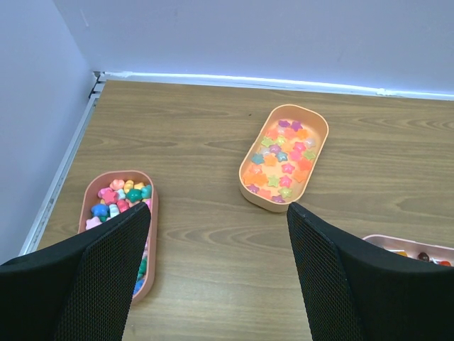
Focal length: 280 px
**I want to know the distance between the gripper fingertips and the pink tray at (x=264, y=195). Don't use digits.**
twelve inches

